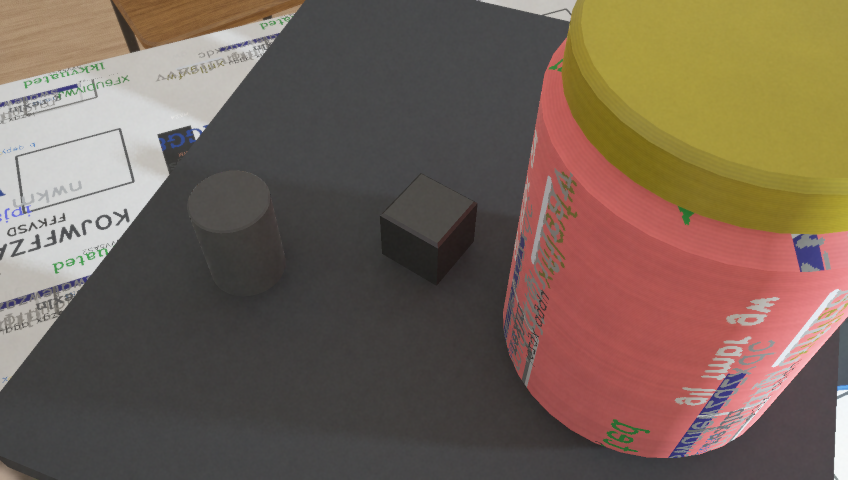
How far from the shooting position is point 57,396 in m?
0.23

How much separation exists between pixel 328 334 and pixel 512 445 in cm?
6.8

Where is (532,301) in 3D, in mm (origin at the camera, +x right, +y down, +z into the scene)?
(29, 16, 198)

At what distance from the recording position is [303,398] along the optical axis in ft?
0.76

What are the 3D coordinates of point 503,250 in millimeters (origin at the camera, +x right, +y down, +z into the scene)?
(28, 4, 265)

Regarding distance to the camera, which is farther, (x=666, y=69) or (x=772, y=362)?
(x=772, y=362)

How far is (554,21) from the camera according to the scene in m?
0.34

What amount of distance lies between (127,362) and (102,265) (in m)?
0.04

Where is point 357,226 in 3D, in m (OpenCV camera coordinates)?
(-0.024, -0.005, 0.271)

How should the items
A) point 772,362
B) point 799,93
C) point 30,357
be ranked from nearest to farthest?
1. point 799,93
2. point 772,362
3. point 30,357

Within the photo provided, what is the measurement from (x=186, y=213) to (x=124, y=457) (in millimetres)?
92

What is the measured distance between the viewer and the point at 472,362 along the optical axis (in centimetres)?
23.8

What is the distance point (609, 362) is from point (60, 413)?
0.16m

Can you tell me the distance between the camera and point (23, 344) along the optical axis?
2.421ft

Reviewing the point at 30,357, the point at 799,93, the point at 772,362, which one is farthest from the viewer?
the point at 30,357

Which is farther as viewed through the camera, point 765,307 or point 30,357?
point 30,357

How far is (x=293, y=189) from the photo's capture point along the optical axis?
11.08 inches

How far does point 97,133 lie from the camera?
91.5 centimetres

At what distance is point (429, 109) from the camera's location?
30.8 cm

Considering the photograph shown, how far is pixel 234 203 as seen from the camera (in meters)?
0.23

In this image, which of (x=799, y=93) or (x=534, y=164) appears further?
(x=534, y=164)

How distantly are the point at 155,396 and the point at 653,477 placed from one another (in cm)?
15.0

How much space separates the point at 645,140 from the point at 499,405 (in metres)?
0.12
